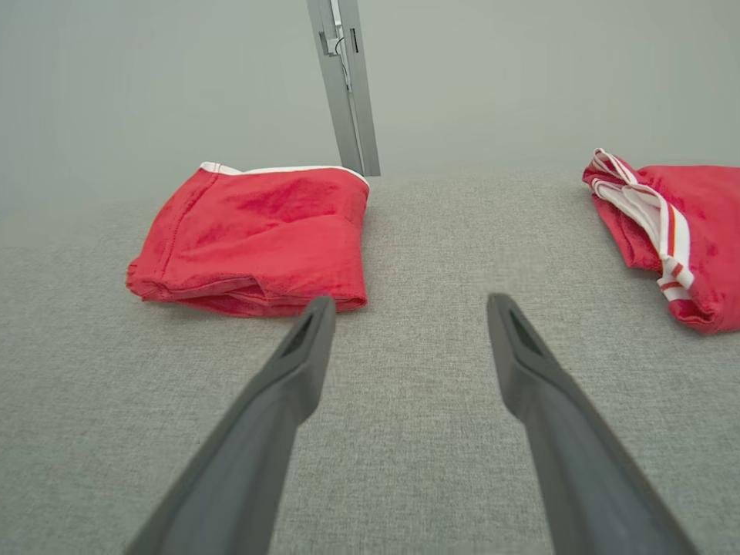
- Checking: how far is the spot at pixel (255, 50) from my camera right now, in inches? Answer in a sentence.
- Along the camera's viewing axis, the spot at pixel (255, 50) is 26.3 in out.
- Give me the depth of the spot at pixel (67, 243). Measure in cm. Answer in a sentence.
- From where the picture was taken, the spot at pixel (67, 243) is about 41.3 cm away.
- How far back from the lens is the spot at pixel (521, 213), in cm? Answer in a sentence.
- From where the picture was taken, the spot at pixel (521, 213) is about 32.2 cm away.
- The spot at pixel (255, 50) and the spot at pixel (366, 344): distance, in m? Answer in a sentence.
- The real-world distance between the spot at pixel (255, 50) and the spot at pixel (366, 344) is approximately 0.649 m.
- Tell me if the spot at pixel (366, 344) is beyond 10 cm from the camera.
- Yes
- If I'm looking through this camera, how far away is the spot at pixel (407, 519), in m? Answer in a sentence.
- The range from the camera to the spot at pixel (407, 519) is 0.158 m.
